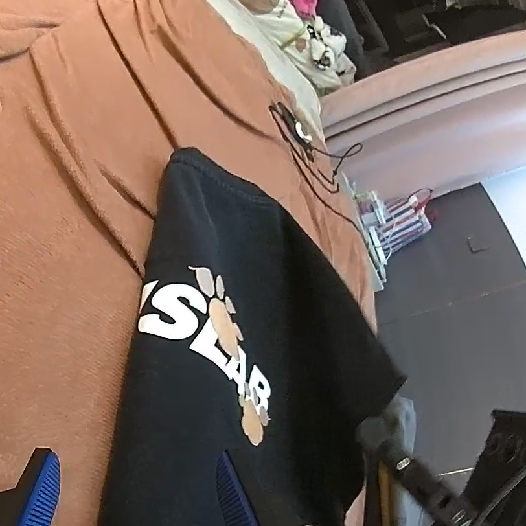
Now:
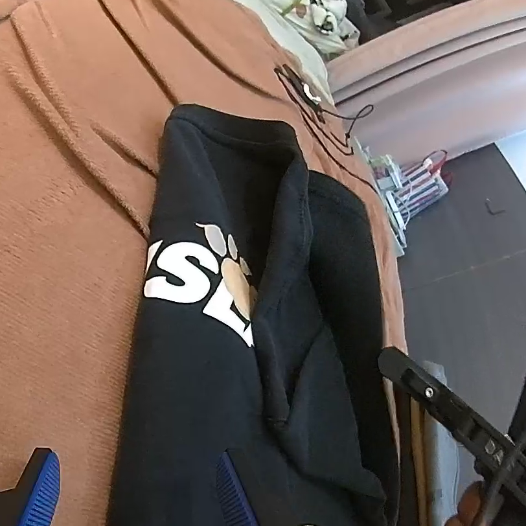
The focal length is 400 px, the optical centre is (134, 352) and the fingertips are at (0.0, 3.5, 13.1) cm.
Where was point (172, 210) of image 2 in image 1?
[167, 252]
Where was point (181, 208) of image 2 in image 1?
[175, 251]
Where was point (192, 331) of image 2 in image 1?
[179, 364]
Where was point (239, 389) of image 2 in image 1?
[220, 417]
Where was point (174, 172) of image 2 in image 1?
[171, 215]
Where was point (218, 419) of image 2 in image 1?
[198, 442]
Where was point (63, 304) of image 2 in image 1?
[67, 332]
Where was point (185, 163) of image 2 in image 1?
[182, 206]
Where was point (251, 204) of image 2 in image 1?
[240, 247]
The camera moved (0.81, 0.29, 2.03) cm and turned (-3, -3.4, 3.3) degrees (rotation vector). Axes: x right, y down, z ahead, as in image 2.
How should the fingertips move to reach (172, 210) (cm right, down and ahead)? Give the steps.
Match in image 1: (167, 252)
Lens distortion: too large to triangulate
Depth ≈ 19.3 cm
Right of the camera ≈ 1.9 cm
Down from the camera ≈ -7.2 cm
Offset = (right, down, depth) - fingertips = (1.9, -7.2, 19.3) - (0.0, 3.5, 13.1) = (1.9, -10.7, 6.2) cm
If I closed now, would that point be between the fingertips? no
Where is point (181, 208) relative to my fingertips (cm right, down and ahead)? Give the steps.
Match in image 1: (175, 251)
Lens distortion: too large to triangulate
Depth ≈ 19.2 cm
Right of the camera ≈ 2.3 cm
Down from the camera ≈ -7.2 cm
Offset = (right, down, depth) - fingertips = (2.3, -7.2, 19.2) - (0.0, 3.5, 13.1) = (2.3, -10.7, 6.1) cm
If I closed now, would that point be between the fingertips? no
